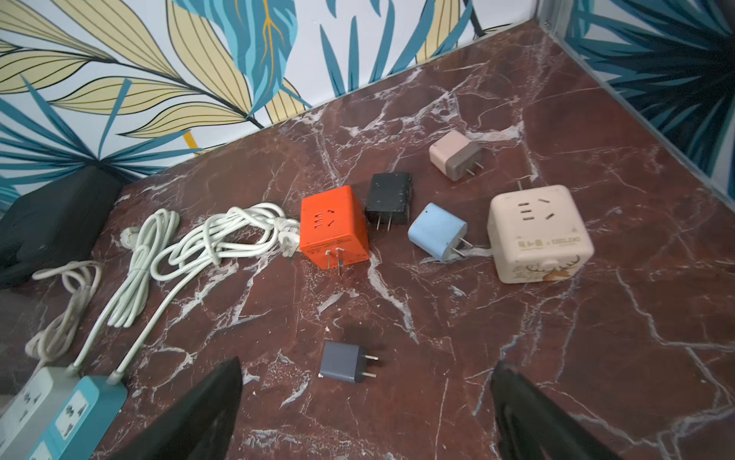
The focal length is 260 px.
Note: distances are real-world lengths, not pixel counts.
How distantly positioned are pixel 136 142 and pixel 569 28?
0.814 meters

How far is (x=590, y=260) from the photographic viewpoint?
227 millimetres

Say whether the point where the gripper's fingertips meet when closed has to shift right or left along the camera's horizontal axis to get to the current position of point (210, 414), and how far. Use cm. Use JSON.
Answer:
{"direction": "left", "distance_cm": 4.7}

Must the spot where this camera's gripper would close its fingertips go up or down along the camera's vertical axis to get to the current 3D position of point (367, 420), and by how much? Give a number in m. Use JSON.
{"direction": "down", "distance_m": 0.106}

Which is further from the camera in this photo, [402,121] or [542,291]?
[402,121]

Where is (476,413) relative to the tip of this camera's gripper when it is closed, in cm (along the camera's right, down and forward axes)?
(9.0, 8.6, 10.8)

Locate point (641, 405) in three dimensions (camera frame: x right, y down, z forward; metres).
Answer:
(0.193, 0.115, 0.177)

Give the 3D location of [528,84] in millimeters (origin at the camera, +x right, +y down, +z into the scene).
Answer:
(221, -174, 340)

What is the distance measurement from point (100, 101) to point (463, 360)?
68.4 centimetres

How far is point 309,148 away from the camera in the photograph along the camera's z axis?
42.5 centimetres

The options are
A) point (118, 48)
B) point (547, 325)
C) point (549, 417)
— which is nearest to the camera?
point (549, 417)

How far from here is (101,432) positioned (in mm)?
299

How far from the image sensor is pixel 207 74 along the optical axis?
17.65 inches

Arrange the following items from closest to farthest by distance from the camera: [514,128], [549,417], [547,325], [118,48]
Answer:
[549,417] < [547,325] < [514,128] < [118,48]

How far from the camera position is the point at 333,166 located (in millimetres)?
385

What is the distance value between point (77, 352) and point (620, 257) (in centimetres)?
67.3

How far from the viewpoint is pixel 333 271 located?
0.303 meters

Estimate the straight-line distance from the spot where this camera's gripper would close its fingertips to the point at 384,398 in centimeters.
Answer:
16.2

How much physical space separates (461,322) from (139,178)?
0.729m

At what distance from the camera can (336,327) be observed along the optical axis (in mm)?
271

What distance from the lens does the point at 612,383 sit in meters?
0.187

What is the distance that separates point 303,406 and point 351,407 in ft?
0.161

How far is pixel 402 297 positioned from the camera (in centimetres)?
26.4

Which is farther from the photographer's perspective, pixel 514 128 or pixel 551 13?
pixel 551 13

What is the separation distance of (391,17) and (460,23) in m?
0.119

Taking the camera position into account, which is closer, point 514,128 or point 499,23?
point 514,128

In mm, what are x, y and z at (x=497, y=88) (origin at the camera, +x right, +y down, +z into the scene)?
(187, -177, 354)
